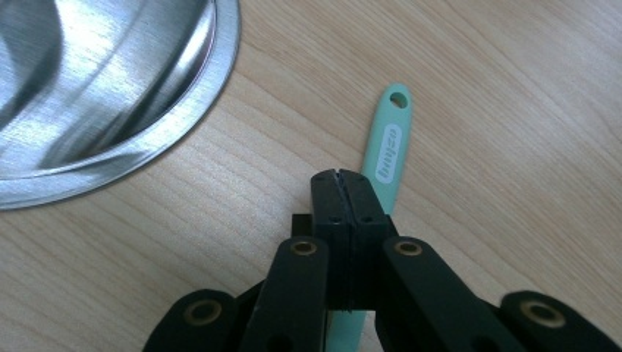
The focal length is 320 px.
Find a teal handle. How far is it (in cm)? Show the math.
Position in the image: (389, 135)
Edge pixels: (369, 143), (406, 151)
Apparent size = sqrt((406 - 369)^2 + (151 - 143)^2) = 38 px
Actual size ≈ 1.5 cm
Depth = focal length * actual size / apparent size = 320 * 1.5 / 38 = 12.6 cm
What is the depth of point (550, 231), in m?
0.13
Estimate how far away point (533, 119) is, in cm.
14.6
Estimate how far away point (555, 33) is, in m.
0.17
